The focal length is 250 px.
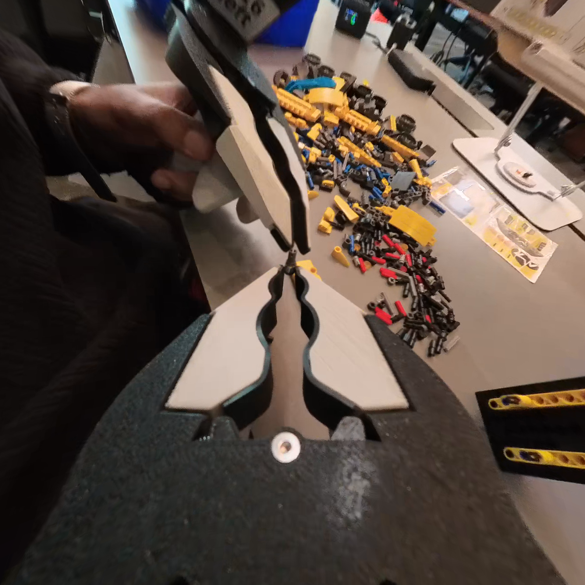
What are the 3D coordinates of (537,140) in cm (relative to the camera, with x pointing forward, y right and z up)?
(152.6, 152.2, 94.8)

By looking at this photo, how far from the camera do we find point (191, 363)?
7.6 cm

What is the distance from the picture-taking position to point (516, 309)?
0.919 ft

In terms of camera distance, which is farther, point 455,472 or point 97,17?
point 97,17

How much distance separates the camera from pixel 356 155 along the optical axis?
33.8 cm

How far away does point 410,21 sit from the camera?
0.61 m

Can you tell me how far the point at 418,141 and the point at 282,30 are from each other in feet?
1.06

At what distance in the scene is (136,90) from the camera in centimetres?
17.0

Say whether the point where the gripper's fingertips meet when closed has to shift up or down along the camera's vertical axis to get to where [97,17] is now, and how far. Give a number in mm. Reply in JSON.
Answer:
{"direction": "up", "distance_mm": 613}

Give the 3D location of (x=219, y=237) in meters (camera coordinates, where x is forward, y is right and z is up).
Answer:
(0.226, -0.067, 0.051)

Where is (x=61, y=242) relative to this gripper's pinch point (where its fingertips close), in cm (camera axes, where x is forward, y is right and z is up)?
(3.7, -17.8, 2.4)

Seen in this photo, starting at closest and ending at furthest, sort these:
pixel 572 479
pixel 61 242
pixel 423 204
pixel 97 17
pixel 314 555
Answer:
pixel 314 555 → pixel 572 479 → pixel 61 242 → pixel 423 204 → pixel 97 17

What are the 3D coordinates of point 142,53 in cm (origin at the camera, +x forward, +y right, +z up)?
(33.9, -20.8, 33.1)

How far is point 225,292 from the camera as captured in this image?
201mm

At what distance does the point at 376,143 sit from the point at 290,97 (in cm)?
14.3

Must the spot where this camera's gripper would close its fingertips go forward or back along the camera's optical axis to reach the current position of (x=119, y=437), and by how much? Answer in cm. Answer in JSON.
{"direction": "back", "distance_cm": 9.5}

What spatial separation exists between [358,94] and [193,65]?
0.40 metres

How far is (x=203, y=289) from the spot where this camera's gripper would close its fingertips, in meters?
0.09

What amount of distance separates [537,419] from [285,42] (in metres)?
0.66

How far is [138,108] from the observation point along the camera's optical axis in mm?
155

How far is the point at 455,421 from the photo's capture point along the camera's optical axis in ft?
0.20

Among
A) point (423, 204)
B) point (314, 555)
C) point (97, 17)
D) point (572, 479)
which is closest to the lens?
point (314, 555)

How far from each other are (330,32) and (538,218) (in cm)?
62.0

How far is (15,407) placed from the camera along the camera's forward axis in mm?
121

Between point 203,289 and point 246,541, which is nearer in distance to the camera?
point 246,541

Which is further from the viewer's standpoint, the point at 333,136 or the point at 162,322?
the point at 333,136

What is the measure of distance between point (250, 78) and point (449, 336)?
10.43 inches
